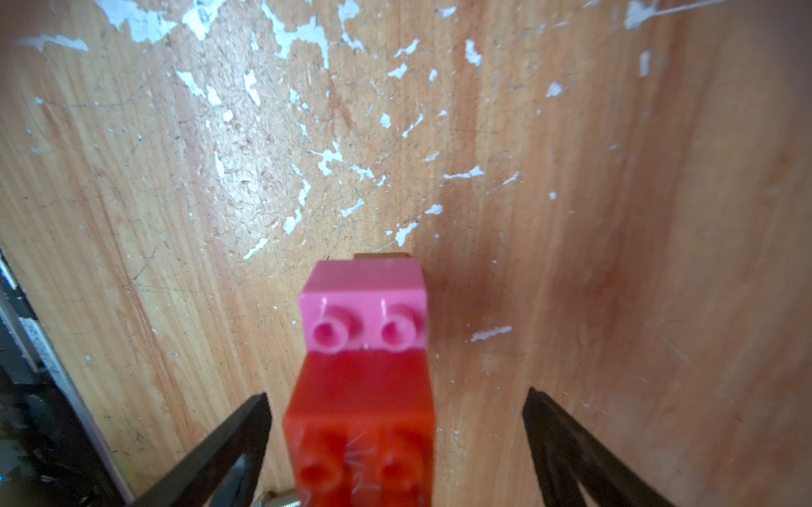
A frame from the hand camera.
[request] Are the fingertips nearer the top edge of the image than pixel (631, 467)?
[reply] Yes
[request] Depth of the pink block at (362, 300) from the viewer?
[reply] Approximately 0.071 m
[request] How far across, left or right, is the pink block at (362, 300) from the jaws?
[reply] Left: 0.009 m
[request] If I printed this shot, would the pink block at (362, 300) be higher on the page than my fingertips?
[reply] Yes
